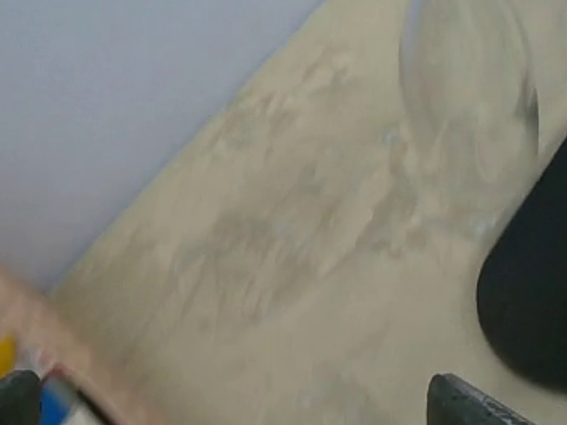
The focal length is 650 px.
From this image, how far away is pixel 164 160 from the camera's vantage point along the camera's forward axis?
0.56m

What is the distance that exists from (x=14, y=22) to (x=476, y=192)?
324mm

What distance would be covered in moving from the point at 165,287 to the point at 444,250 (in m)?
0.21

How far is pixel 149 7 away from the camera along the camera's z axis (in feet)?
1.57

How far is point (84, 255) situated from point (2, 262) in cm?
6.6

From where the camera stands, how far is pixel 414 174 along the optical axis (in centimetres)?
48.6

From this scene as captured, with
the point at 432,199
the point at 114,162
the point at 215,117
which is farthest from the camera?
the point at 215,117

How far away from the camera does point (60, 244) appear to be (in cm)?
52.2

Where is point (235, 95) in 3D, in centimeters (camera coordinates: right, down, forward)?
(-4.1, -9.9, 57.2)

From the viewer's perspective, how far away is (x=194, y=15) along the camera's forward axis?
0.51 metres

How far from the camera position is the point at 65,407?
0.43 m

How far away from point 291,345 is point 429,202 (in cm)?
14.3

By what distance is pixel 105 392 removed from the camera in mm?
381

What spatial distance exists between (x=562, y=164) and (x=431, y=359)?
6.14 inches

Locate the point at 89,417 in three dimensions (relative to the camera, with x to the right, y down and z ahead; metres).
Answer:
(-0.128, 0.135, 0.413)

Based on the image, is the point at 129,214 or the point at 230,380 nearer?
the point at 230,380

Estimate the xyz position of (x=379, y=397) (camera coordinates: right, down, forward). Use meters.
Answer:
(0.062, 0.120, 0.411)

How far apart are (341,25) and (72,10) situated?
235 mm

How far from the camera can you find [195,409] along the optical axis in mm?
440

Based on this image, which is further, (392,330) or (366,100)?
(366,100)

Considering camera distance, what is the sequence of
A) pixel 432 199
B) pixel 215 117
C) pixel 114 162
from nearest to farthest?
pixel 432 199, pixel 114 162, pixel 215 117

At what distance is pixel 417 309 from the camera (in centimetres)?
43.3

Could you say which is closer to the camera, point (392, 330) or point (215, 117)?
point (392, 330)
